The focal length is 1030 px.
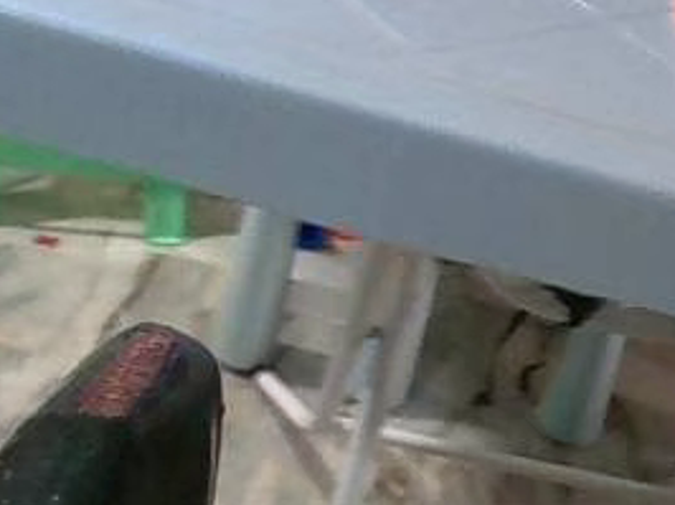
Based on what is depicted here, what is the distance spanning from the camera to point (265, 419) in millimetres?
1208

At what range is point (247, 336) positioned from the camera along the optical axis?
4.059ft

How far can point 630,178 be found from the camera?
29.3cm

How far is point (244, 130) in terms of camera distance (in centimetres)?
29.8

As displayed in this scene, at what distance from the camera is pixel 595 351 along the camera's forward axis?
120.7 centimetres

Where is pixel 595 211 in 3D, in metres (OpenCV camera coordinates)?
(0.074, -0.011, 0.295)

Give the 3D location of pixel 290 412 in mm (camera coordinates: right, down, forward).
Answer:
(-55, 188, 1203)

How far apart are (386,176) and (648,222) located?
0.251 feet

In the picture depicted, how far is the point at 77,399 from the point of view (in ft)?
0.264

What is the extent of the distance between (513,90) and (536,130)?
22mm

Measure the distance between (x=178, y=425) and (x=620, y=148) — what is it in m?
0.240

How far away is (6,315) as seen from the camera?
1.278 meters

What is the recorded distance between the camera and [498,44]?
346 mm

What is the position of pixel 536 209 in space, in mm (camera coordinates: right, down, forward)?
(57, -12, 297)

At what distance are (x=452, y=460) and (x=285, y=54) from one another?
97.1 cm

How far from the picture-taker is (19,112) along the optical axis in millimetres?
305
